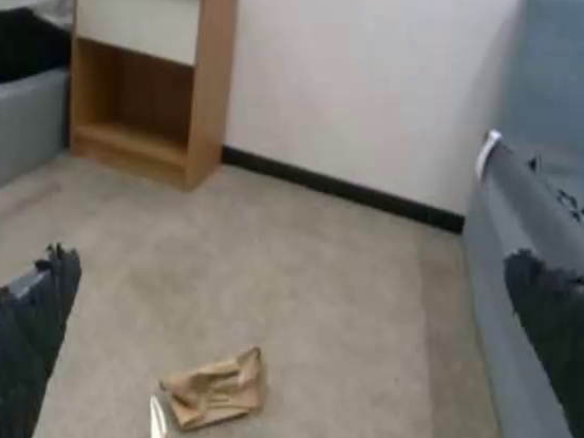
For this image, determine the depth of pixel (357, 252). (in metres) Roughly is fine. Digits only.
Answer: 1.4
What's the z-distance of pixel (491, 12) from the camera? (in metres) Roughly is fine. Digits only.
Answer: 1.6
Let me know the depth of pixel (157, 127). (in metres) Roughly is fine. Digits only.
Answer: 1.7
